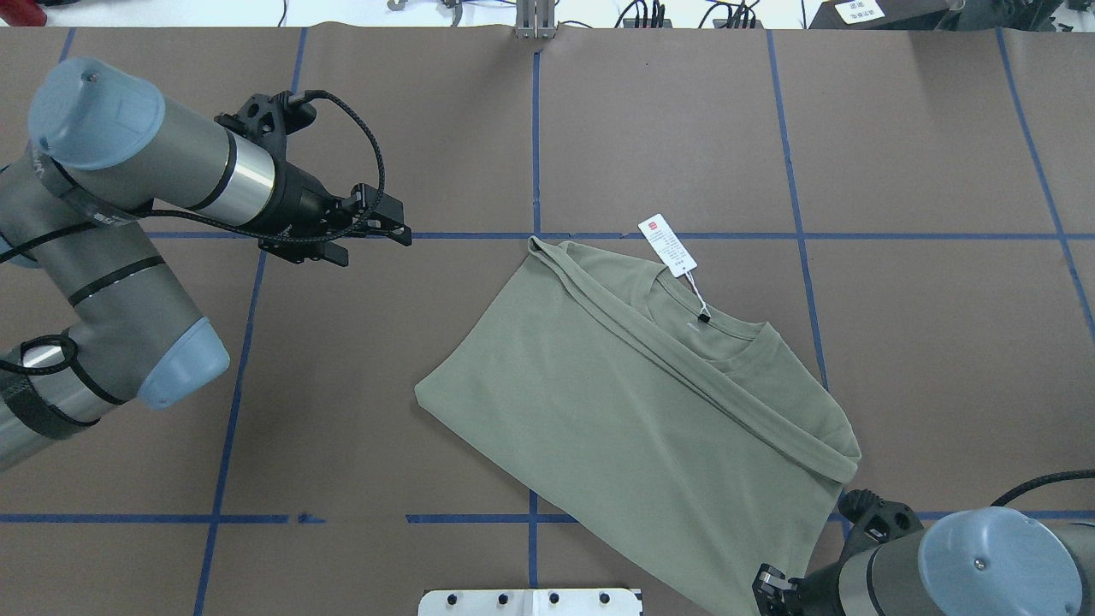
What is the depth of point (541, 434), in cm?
77.7
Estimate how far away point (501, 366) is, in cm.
80.5
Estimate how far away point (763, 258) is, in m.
0.891
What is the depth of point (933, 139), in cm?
97.3
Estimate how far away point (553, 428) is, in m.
0.784
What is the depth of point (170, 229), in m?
0.895
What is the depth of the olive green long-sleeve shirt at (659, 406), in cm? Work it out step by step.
Edge pixels: (488, 287), (830, 525)
Physical span ~ 54.4 cm
Span in the image = sqrt((830 - 488)**2 + (525 - 287)**2) = 417 px
Focal length ~ 600 px
Distance = focal length * physical span / span in the image = 600 * 54.4 / 417 = 78.3 cm
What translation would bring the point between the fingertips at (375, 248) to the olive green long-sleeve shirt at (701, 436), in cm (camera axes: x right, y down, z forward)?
39.9, 23.8, 10.3
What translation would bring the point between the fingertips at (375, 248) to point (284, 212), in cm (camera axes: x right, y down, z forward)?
-3.6, -1.7, -15.5
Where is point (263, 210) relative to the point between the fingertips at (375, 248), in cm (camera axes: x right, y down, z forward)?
-4.9, -1.6, -16.7
